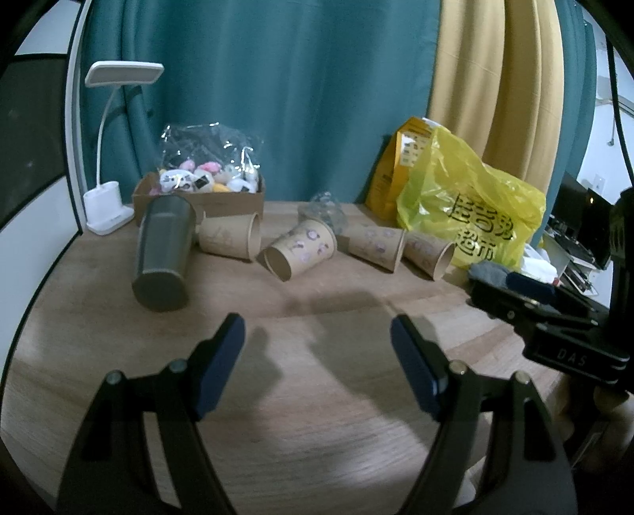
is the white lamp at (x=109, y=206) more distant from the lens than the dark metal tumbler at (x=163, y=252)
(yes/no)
Yes
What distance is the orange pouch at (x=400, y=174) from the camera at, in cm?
49.3 centimeters
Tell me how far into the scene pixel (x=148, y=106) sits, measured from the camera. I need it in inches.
12.7 inches
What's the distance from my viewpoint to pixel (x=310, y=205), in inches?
18.8 inches
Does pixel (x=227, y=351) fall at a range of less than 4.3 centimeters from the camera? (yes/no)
No
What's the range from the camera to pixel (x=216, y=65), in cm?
33.0 centimeters
